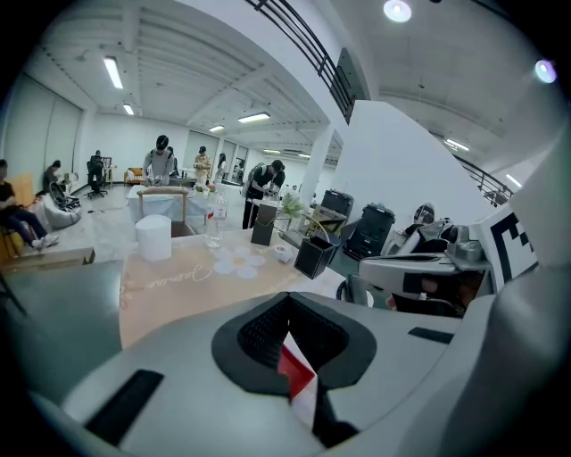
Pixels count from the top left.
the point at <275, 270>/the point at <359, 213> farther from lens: The point at <359, 213>
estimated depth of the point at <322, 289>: 394 mm
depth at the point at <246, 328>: 59 mm
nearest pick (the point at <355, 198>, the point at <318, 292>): The point at <318, 292>
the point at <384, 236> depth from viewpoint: 2018 mm
